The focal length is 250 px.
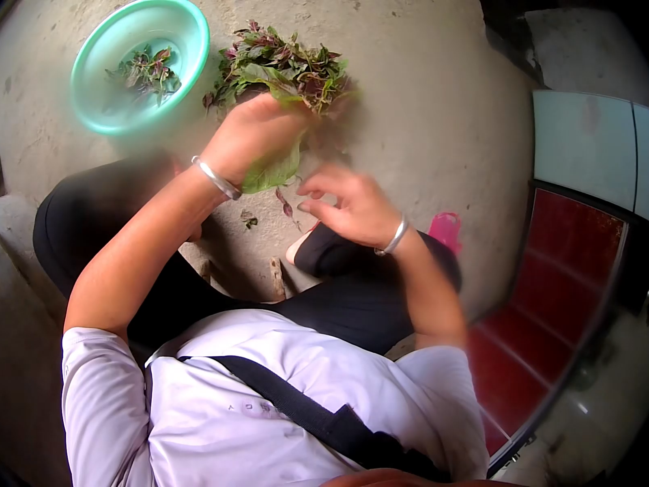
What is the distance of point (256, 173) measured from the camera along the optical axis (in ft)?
0.66

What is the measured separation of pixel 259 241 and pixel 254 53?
479 mm

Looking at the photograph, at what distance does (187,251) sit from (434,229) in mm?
821

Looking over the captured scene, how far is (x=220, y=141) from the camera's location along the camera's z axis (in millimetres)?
181

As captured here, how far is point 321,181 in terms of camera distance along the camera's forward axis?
0.848 ft

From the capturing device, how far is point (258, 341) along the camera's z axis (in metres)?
0.24

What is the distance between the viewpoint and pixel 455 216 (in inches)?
36.47

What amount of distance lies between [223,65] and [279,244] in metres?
0.51

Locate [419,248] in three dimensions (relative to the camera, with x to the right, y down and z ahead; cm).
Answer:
(10.8, 0.6, 26.9)

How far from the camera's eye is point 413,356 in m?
0.30

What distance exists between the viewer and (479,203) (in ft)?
3.21

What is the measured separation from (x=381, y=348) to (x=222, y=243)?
47.5cm

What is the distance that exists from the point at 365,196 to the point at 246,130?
13.1 centimetres

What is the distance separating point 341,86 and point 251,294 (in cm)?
62.9

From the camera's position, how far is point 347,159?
668 millimetres

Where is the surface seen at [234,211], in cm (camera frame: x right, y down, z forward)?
(-23.3, -8.3, 61.1)

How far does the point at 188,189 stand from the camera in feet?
0.58

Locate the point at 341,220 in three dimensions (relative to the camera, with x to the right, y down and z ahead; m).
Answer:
(0.017, -0.024, 0.259)

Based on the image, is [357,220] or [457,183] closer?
[357,220]
